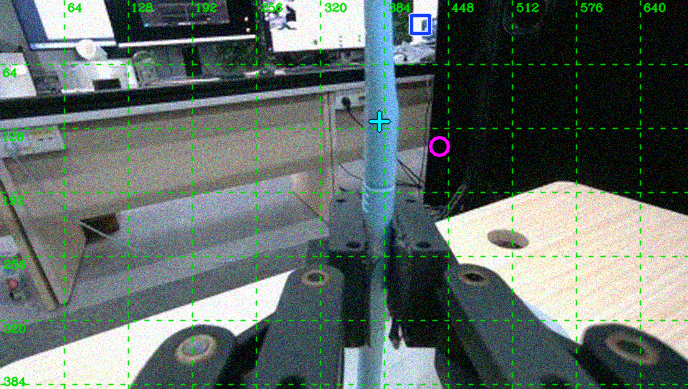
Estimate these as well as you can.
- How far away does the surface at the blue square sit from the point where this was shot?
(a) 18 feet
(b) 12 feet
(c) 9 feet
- c
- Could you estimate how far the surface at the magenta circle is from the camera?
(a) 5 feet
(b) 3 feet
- a
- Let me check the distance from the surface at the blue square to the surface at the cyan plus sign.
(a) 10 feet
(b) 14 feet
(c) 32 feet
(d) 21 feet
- a
